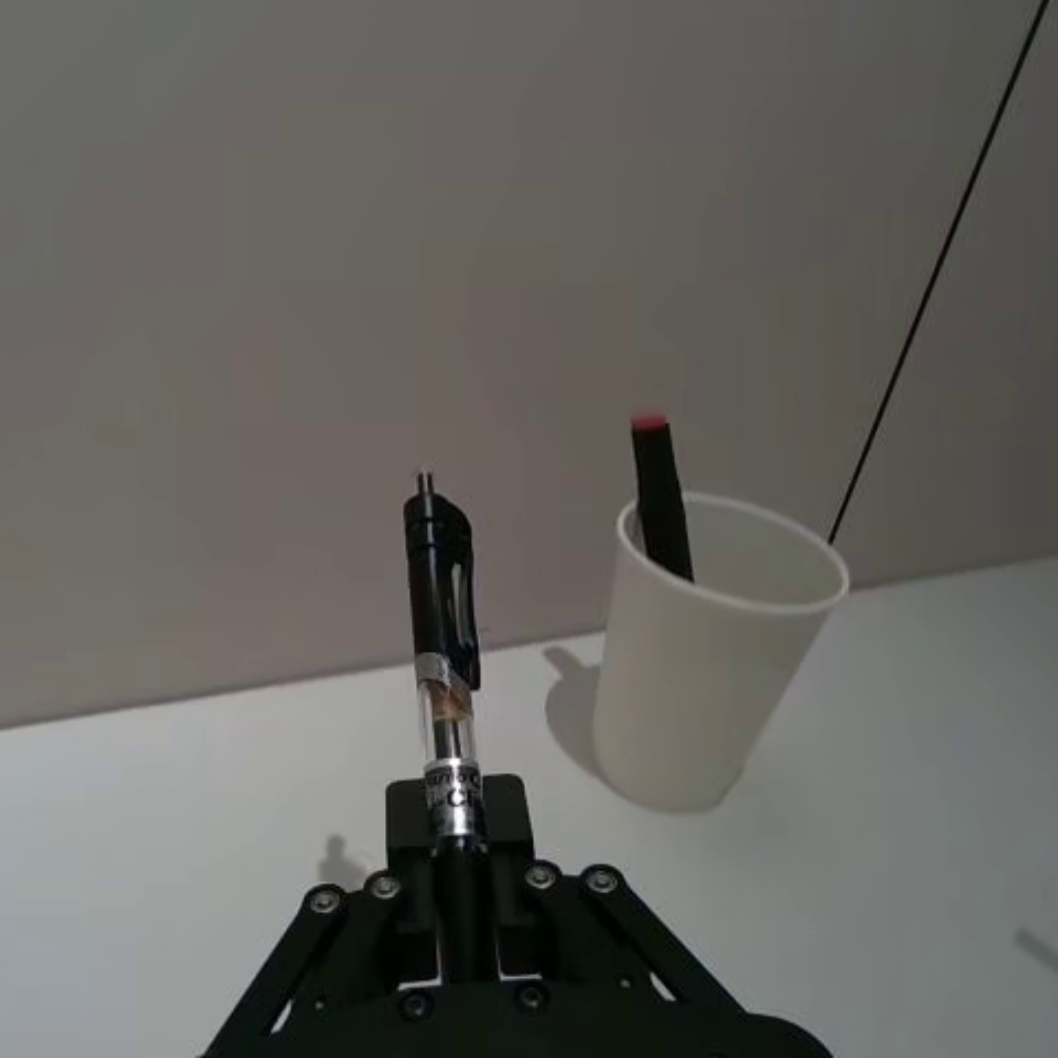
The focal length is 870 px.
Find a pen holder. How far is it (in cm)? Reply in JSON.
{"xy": [706, 695], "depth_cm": 31.7}
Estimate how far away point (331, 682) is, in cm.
38.6
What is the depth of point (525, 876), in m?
0.149
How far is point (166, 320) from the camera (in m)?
0.298
